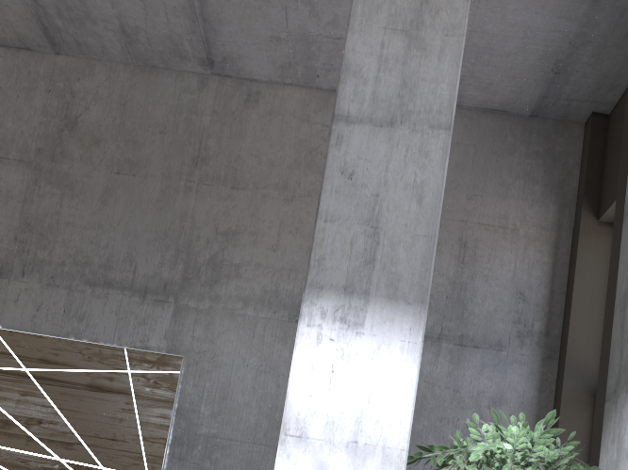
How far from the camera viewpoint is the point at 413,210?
2.80 m

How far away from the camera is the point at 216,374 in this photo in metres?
6.04

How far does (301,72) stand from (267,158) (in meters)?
0.69

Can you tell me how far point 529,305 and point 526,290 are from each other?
12 cm

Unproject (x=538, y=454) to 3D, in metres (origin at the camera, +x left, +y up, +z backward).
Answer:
(-0.73, -0.70, -2.60)

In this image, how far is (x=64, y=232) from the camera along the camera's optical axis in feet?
21.2

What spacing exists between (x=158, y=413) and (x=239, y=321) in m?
0.91

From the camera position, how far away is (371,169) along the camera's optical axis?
9.36 ft

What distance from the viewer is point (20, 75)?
695 centimetres

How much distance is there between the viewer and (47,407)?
5948 mm

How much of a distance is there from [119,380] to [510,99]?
3.61 meters

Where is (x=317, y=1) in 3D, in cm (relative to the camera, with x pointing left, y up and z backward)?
(-2, 151, -587)

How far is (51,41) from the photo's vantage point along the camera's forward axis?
686 cm

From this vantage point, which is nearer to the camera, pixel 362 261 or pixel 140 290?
pixel 362 261

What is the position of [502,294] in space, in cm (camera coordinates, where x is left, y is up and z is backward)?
(-141, -44, -623)

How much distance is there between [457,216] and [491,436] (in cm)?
395

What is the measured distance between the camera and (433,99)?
116 inches

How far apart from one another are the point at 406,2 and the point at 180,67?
4.09 meters

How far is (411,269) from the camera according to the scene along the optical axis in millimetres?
2723

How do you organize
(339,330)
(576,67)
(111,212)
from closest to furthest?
(339,330)
(576,67)
(111,212)

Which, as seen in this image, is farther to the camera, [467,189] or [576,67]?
[467,189]

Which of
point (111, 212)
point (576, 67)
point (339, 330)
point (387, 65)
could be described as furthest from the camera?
point (111, 212)

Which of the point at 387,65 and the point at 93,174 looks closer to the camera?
the point at 387,65
